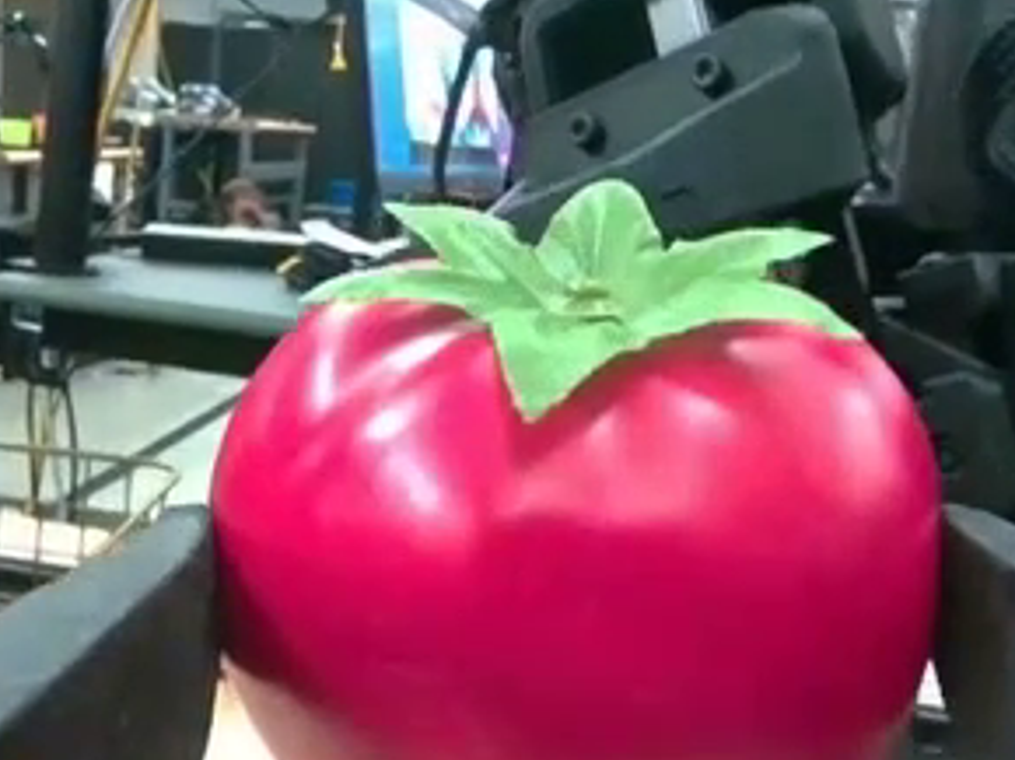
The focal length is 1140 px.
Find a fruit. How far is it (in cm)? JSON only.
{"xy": [579, 485], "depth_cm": 8.8}
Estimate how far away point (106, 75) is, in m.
1.06
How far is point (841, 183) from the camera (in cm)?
15.8
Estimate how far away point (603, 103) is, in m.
0.18
